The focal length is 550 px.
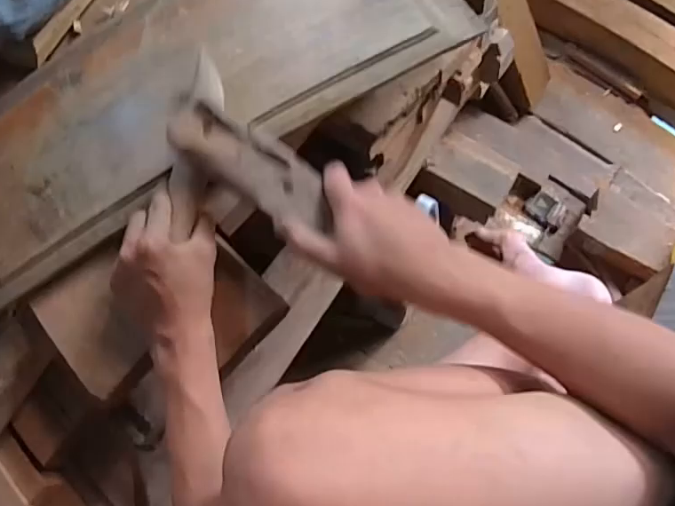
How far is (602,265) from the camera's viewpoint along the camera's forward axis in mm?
1067

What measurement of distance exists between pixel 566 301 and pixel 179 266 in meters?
0.287

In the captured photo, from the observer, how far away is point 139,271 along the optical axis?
411mm

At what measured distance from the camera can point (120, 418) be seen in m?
0.614

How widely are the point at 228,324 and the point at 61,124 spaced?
0.975ft

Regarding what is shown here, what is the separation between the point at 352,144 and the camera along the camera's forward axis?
647mm

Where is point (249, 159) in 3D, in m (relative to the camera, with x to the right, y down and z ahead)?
(-0.071, -0.077, 0.439)

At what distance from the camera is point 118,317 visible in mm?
476

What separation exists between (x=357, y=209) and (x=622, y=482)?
262 millimetres

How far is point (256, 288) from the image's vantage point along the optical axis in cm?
47.1

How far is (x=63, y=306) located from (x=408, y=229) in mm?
340

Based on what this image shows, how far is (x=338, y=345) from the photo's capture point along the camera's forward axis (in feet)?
3.719

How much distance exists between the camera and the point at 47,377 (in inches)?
23.59

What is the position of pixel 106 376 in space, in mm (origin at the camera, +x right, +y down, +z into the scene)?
(-212, 112, 462)

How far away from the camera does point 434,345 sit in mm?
1087

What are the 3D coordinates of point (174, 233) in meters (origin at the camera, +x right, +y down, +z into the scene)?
(-0.134, -0.017, 0.440)
